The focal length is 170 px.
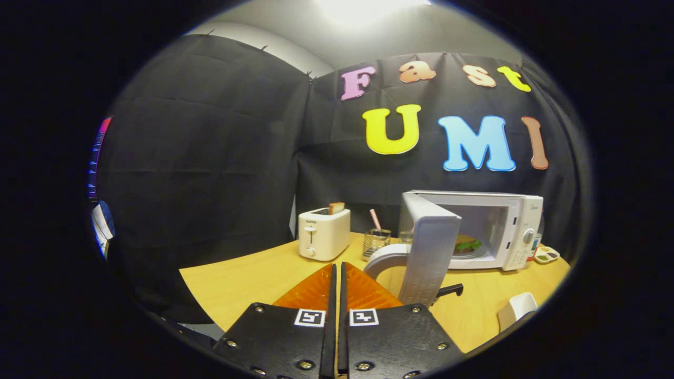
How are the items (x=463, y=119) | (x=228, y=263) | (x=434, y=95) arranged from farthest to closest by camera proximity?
1. (x=434, y=95)
2. (x=463, y=119)
3. (x=228, y=263)

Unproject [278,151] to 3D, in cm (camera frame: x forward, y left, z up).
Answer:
(92.1, 36.2, 29.8)

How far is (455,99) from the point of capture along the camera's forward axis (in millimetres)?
575

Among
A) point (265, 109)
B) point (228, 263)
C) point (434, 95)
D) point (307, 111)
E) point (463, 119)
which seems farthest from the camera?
point (307, 111)

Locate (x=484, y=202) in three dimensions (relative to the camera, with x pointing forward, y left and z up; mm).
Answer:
(303, -334, -18)

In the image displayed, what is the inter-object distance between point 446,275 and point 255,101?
3.950 feet

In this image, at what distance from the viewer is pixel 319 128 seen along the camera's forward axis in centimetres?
98.8

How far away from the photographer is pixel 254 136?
2.556ft

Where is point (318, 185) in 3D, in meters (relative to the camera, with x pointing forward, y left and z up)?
(0.987, 0.134, 0.071)

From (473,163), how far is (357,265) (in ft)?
2.114

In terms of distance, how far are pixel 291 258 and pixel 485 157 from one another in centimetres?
88.1

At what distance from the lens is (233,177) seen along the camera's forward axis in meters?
0.712

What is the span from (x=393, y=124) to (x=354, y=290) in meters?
0.854

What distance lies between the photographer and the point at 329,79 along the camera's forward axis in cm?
101.3

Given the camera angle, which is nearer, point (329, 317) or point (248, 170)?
point (329, 317)

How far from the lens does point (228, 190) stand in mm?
697

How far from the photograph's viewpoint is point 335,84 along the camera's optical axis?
980 millimetres

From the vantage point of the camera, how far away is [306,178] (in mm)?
1022

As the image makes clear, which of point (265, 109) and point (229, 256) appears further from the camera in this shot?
point (265, 109)

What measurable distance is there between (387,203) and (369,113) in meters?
0.565

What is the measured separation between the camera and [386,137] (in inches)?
30.62

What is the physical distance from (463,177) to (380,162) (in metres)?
0.394
